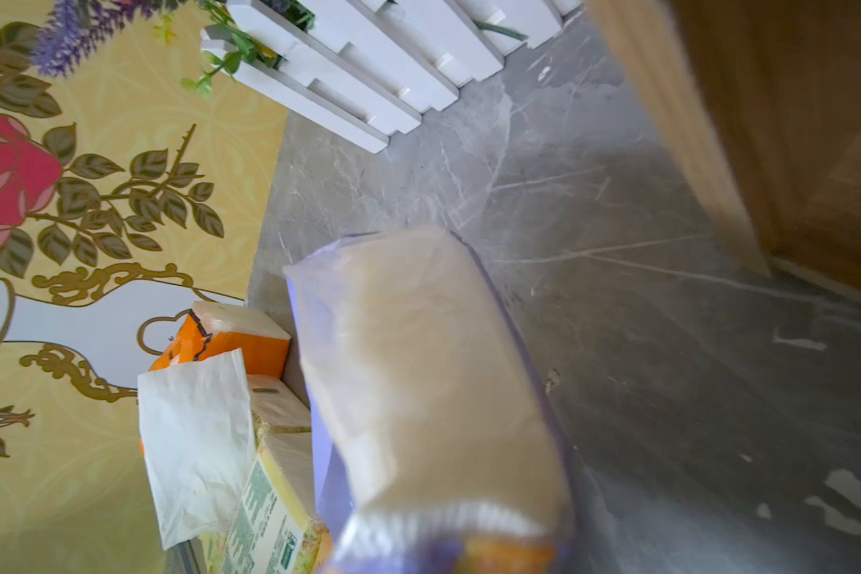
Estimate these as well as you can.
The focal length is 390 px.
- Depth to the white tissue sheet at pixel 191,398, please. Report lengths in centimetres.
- approx. 27.1 centimetres
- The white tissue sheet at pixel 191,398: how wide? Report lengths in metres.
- approx. 0.080 metres
